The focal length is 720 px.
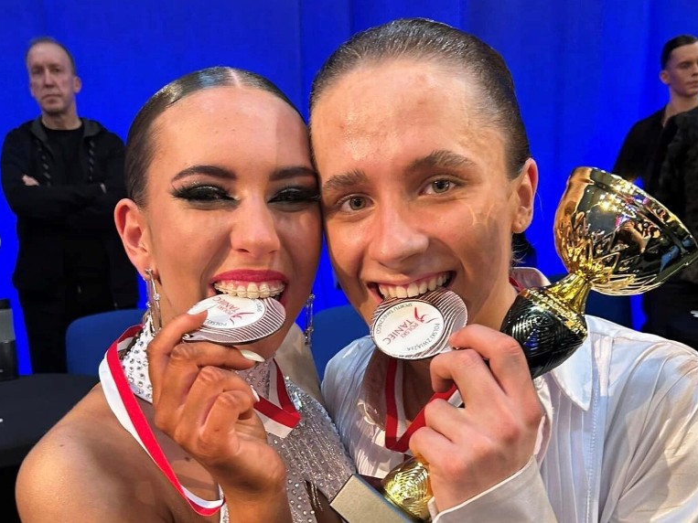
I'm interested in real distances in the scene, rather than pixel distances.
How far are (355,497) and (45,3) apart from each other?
15.6ft

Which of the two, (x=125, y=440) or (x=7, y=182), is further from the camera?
(x=7, y=182)

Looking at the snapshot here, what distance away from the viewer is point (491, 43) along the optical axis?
5.34m

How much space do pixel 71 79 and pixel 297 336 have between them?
2.79 meters

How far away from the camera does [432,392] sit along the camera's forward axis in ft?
4.82

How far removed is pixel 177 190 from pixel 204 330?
321mm

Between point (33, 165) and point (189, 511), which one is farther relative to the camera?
point (33, 165)

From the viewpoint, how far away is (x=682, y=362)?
1.22m

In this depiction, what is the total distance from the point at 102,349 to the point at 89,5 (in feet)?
9.21

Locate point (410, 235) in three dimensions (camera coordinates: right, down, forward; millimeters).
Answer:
(99, -42, 1175)

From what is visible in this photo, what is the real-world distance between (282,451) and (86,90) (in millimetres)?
4312

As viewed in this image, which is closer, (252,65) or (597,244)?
(597,244)

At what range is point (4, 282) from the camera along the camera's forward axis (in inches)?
200

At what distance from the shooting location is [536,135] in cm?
562

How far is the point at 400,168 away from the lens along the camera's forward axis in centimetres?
119

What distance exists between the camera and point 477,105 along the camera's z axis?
1.24 m

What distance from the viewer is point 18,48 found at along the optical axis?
489 centimetres

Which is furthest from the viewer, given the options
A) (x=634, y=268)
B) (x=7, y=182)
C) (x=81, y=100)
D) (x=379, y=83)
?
(x=81, y=100)

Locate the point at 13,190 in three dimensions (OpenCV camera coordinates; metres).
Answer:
(-1.78, -0.38, 3.83)

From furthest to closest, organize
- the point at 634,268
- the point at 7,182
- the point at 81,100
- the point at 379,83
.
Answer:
the point at 81,100 → the point at 7,182 → the point at 379,83 → the point at 634,268

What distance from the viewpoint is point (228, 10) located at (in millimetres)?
5233

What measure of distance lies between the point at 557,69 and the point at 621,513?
4.87 meters

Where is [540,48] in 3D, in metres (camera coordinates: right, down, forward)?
(1.43, -1.60, 5.44)
